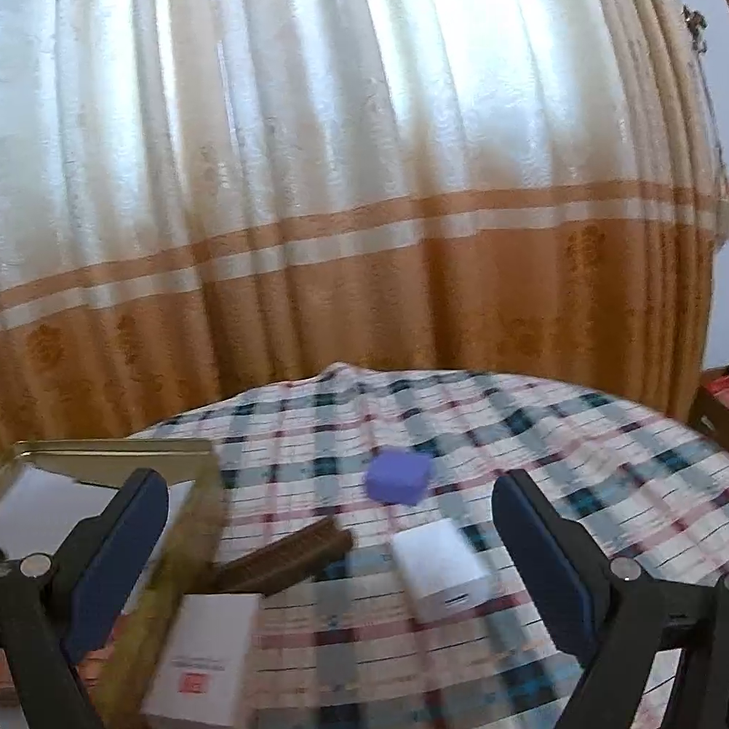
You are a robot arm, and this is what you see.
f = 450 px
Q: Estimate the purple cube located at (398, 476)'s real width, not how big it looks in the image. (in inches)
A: About 1.7 in.
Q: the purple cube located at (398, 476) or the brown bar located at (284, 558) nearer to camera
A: The brown bar.
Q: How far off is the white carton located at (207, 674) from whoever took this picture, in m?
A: About 0.148 m.
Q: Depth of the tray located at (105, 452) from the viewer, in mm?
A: About 321 mm.
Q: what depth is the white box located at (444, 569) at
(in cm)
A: About 19.7 cm.
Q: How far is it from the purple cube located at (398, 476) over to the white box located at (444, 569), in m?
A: About 0.095 m.
